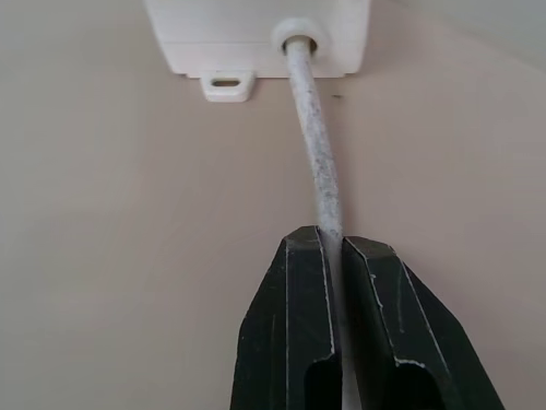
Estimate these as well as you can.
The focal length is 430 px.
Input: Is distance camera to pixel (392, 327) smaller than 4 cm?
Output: no
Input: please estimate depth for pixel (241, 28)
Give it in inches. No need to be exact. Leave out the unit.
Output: 5
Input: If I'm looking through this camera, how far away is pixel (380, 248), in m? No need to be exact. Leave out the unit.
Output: 0.08
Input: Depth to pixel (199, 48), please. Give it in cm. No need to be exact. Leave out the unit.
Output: 13
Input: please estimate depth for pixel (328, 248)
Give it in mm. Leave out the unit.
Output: 93
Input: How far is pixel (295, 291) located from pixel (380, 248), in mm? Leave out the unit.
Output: 22
